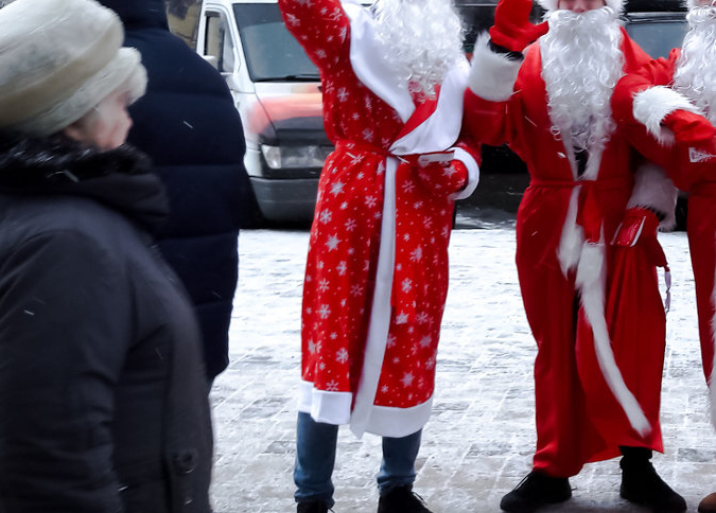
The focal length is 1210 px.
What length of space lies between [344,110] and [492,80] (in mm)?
482

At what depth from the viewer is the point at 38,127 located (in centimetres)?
186

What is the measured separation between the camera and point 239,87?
36.2 feet

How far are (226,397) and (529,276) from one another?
2.02 m

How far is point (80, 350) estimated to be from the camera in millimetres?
1761

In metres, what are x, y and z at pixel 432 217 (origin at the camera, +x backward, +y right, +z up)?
(-3.82, 0.24, 0.12)

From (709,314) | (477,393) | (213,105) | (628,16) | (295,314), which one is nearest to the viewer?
(213,105)

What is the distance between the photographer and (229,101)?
308cm

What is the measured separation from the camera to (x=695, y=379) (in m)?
5.57

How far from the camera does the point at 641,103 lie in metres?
3.72

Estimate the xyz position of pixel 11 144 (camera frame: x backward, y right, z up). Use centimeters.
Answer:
(-185, -52, 17)

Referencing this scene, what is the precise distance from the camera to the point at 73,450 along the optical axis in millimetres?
1769

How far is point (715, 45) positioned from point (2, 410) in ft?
9.18

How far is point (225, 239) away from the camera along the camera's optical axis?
3023 millimetres

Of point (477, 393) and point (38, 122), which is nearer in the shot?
point (38, 122)

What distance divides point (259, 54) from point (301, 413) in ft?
25.3

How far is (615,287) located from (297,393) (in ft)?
6.92

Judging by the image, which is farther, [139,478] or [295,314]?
[295,314]

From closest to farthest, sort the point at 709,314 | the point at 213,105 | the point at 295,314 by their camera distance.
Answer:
the point at 213,105 → the point at 709,314 → the point at 295,314

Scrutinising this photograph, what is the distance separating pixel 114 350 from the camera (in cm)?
181

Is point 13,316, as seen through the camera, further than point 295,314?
No

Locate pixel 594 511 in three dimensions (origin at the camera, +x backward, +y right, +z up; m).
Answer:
(-4.13, 0.81, -0.87)

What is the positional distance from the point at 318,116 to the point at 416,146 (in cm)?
689
